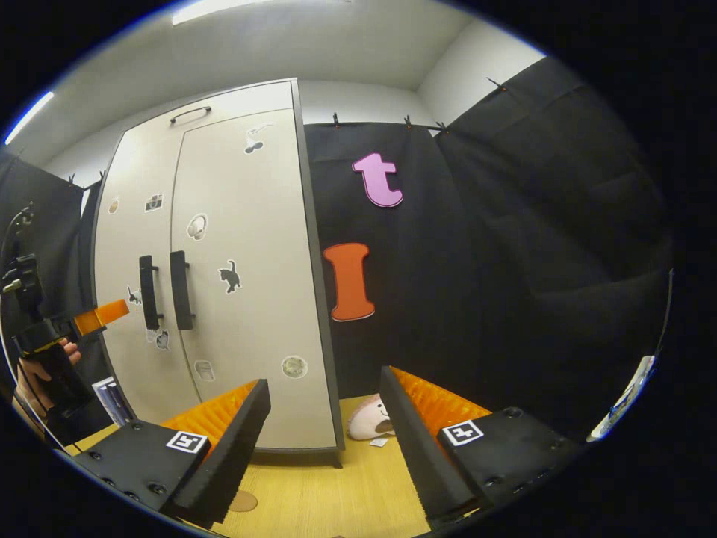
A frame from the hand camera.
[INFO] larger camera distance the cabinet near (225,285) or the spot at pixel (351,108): the spot at pixel (351,108)
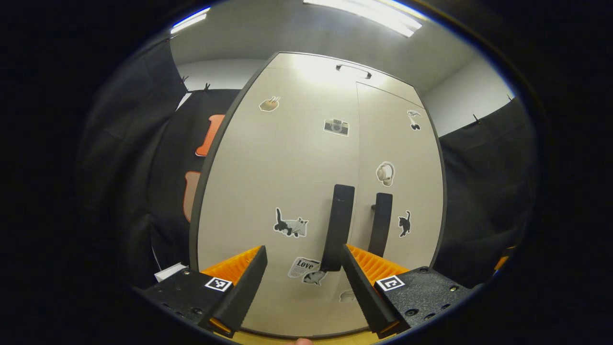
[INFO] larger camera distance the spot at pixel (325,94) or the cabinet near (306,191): the spot at pixel (325,94)
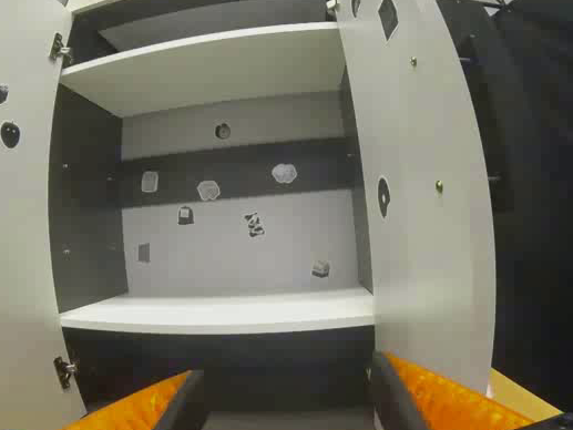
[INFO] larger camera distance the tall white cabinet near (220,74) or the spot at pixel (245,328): the tall white cabinet near (220,74)
